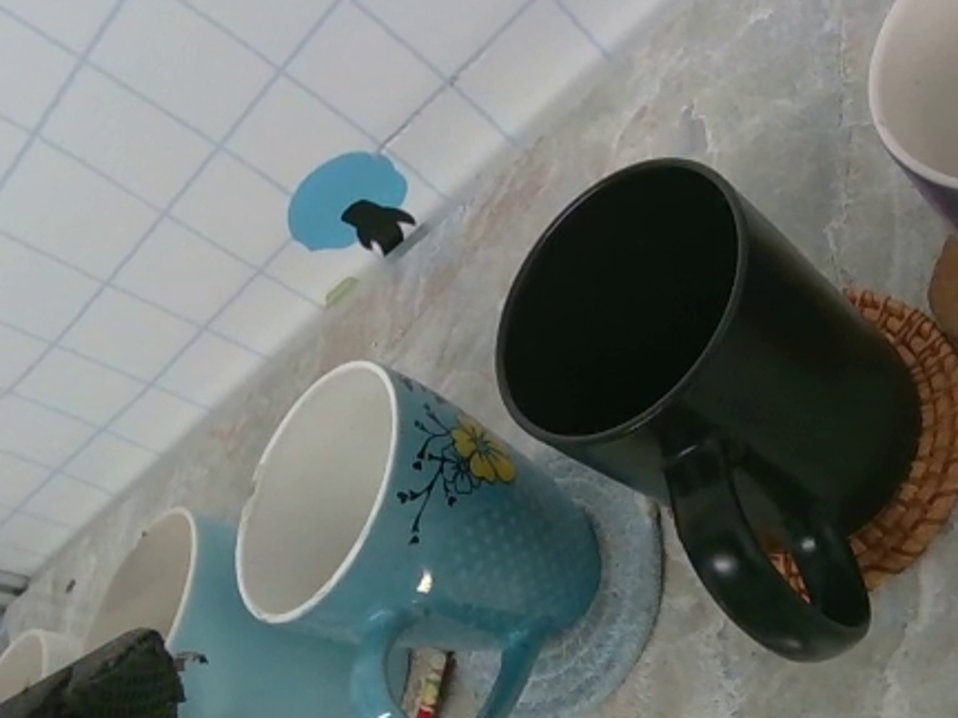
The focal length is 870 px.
Poking the blue flowered mug @ (411, 515) so it drifts away from the black mug @ (708, 360): right or left side, as the camera sees it?
Answer: right
To set a block down between the held cup and the black mug @ (708, 360) in the image, which side of the held cup should it go on, right or left?
Answer: right
Would moving the gripper rightward in the image take it from the held cup toward the blue flowered mug @ (411, 515)?
Answer: yes
In a depth visualization where nearer surfaces are drawn brighter, which would appear darker, the black mug @ (708, 360) or the held cup?
Answer: the held cup
Starting a slow upward pan at the bottom of the picture, which would a viewer see before the other: the held cup or the blue flowered mug @ (411, 515)?
Answer: the held cup
With only the camera's flash lighting them and equally reflective surfaces, which should I tell someone will look dimmer, the held cup or the black mug @ (708, 360)?
Answer: the held cup
